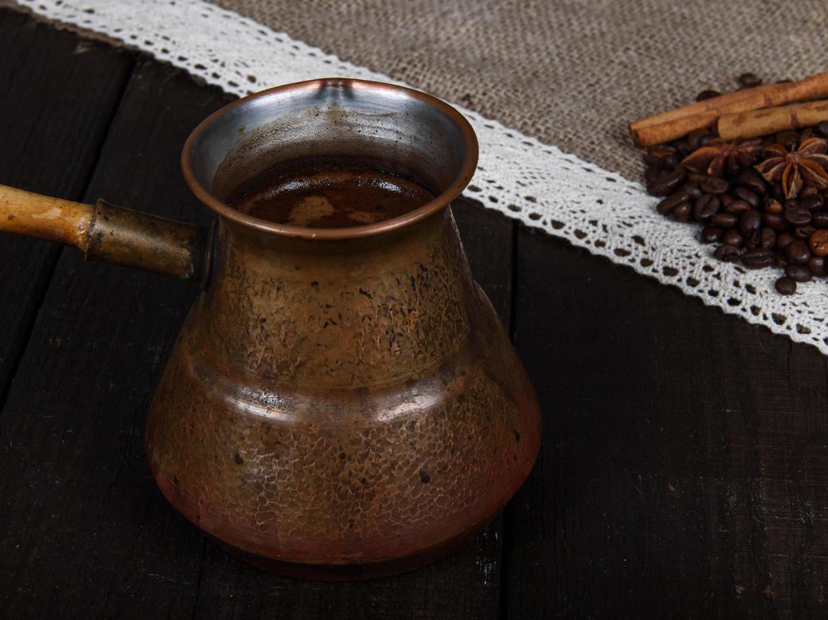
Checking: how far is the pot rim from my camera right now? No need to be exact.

That's 346 mm.

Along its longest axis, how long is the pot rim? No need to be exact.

Roughly 65 mm.

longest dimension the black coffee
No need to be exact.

Around 51 mm long.

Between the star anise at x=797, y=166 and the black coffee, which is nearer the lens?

The nearer one is the black coffee.

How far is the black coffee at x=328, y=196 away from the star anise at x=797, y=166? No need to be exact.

They're about 208 mm apart.

